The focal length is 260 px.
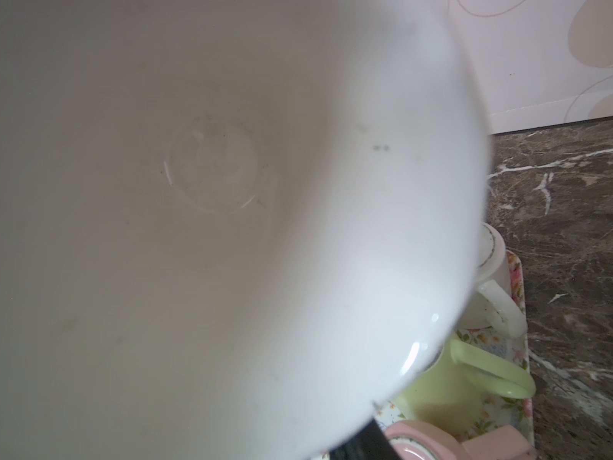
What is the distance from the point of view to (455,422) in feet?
0.74

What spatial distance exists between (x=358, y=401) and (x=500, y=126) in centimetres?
56.1

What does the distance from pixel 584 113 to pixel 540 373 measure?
1.233 ft

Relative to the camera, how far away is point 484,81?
452mm

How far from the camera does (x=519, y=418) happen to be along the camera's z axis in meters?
0.23

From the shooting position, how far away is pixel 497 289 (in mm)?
240

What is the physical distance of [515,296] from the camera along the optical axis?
28.6cm

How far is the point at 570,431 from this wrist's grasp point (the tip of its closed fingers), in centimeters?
26.3

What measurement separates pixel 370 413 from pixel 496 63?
1.757 ft

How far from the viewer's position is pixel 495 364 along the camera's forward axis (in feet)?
0.67

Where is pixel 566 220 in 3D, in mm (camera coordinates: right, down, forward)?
(291, -10, 322)

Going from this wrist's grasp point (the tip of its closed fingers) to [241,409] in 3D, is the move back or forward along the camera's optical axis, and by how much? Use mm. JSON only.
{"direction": "back", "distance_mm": 25}

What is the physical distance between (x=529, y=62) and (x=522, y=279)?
0.32 meters

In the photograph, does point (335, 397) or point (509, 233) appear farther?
point (509, 233)

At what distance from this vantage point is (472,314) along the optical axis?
27.3 cm

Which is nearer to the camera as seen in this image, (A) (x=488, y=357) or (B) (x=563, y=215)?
(A) (x=488, y=357)

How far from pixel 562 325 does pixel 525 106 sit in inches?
13.56

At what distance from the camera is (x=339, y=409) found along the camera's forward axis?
6.7 centimetres

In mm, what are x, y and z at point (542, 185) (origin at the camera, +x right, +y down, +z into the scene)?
(302, -54, 363)

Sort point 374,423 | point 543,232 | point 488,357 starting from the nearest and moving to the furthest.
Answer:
point 374,423
point 488,357
point 543,232

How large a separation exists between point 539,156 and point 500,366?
32.5cm

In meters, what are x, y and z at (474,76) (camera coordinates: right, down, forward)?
(0.275, -0.237, 0.453)

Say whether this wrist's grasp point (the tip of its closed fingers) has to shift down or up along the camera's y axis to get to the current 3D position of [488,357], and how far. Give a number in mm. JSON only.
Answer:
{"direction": "down", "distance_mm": 38}

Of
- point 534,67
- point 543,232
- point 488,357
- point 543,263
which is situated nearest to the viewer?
point 488,357

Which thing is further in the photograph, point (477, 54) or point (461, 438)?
point (477, 54)

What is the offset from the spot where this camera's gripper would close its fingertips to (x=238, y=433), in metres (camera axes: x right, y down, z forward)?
(-0.009, -0.002, -0.030)

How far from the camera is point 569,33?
0.37 m
